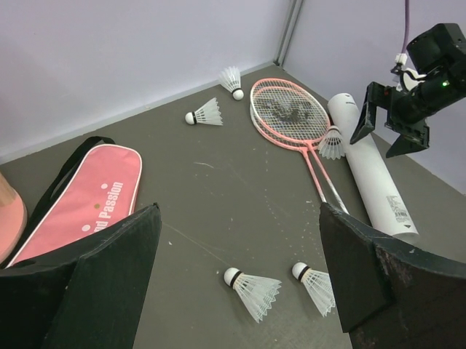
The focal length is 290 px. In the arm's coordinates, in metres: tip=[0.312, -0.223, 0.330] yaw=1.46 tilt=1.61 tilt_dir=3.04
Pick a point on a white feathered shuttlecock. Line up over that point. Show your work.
White feathered shuttlecock: at (316, 281)
Going straight down, the gripper lands at: (204, 345)
Error right in the picture ~ 0.164 m
Error up in the picture ~ 0.089 m
Picture right, in the arm's axes = (cos(yaw), sin(yaw)) = (cos(1.46), sin(1.46)) = (0.111, 0.994)
Picture up, in the arm's axes = (-sin(yaw), cos(yaw)) = (-0.994, 0.111)
Move = error right * picture right + error up * picture up = 0.164 * (0.111, 0.994) + 0.089 * (-0.994, 0.111) = (-0.070, 0.173) m
Target = tip + move = (0.312, -0.223) + (-0.070, 0.173) = (0.242, -0.050) m
Length of the move = sqrt((-0.070)**2 + 0.173**2) = 0.187 m
Lined up before the move (within 0.02 m)? 0.187 >= 0.02, so no
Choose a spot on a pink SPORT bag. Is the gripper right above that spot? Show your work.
Pink SPORT bag: at (95, 196)
Going straight down, the gripper lands at: (204, 345)
Error right in the picture ~ -0.197 m
Error up in the picture ~ 0.196 m
Picture right, in the arm's axes = (cos(yaw), sin(yaw)) = (cos(1.46), sin(1.46)) = (0.111, 0.994)
Picture up, in the arm's axes = (-sin(yaw), cos(yaw)) = (-0.994, 0.111)
Move = error right * picture right + error up * picture up = -0.197 * (0.111, 0.994) + 0.196 * (-0.994, 0.111) = (-0.217, -0.174) m
Target = tip + move = (0.312, -0.223) + (-0.217, -0.174) = (0.095, -0.397) m
Length of the move = sqrt((-0.217)**2 + (-0.174)**2) = 0.278 m
Lined up (within 0.02 m)? 0.278 >= 0.02, so no
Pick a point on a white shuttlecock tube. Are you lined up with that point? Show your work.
White shuttlecock tube: at (387, 211)
Going straight down, the gripper lands at: (204, 345)
Error right in the picture ~ 0.304 m
Error up in the picture ~ 0.207 m
Picture right, in the arm's axes = (cos(yaw), sin(yaw)) = (cos(1.46), sin(1.46)) = (0.111, 0.994)
Picture up, in the arm's axes = (-sin(yaw), cos(yaw)) = (-0.994, 0.111)
Move = error right * picture right + error up * picture up = 0.304 * (0.111, 0.994) + 0.207 * (-0.994, 0.111) = (-0.172, 0.325) m
Target = tip + move = (0.312, -0.223) + (-0.172, 0.325) = (0.140, 0.102) m
Length of the move = sqrt((-0.172)**2 + 0.325**2) = 0.368 m
Lined up (within 0.02 m)? 0.368 >= 0.02, so no
